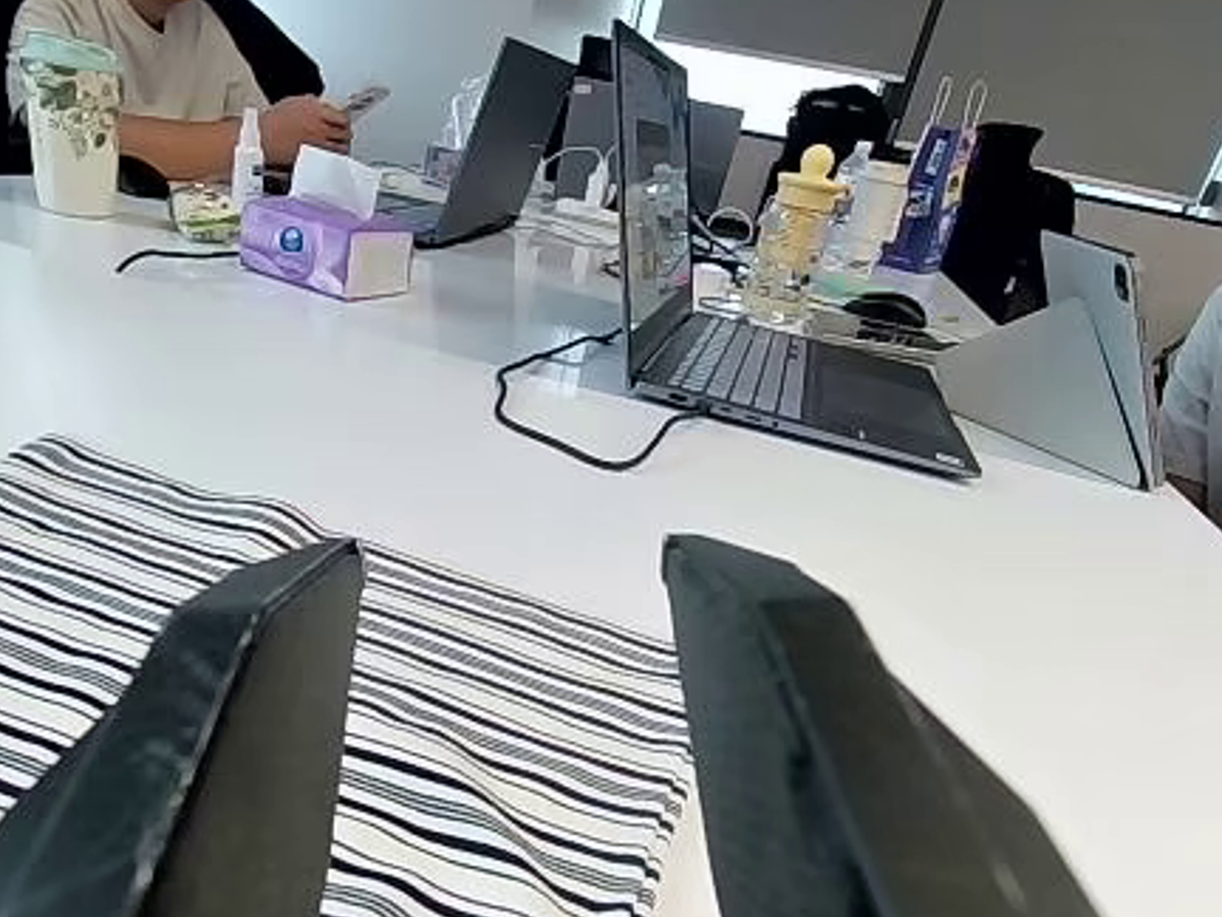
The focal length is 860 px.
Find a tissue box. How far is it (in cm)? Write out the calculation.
Pixel: (312, 244)
Opposite edges: (240, 233), (410, 266)
Size in pixels = sqrt((410 - 240)^2 + (266 - 233)^2) = 173 px
True size ≈ 15.3 cm
Distance from the camera = focal length * true size / size in pixels = 860 * 15.3 / 173 = 76.1 cm
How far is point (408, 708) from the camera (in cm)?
28.1
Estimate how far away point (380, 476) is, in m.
0.441
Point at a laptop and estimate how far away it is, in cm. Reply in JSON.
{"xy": [728, 369], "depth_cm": 73.2}
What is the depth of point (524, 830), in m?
0.245
